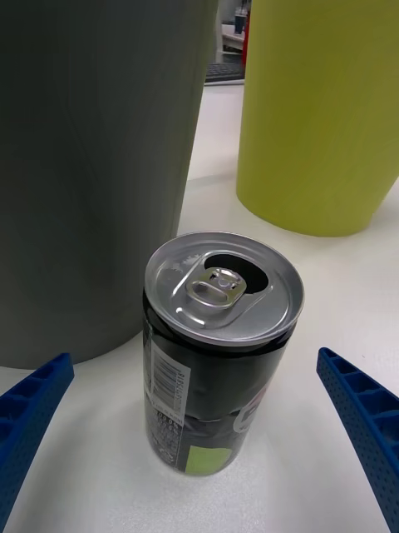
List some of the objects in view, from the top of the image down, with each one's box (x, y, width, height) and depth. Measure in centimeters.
dark gray bin: [0, 0, 218, 368], 10.3 cm
yellow-green bin: [237, 0, 162, 236], 26.7 cm
black keyboard: [205, 63, 40, 20], 81.6 cm
black metal can: [143, 232, 160, 243], 9.8 cm

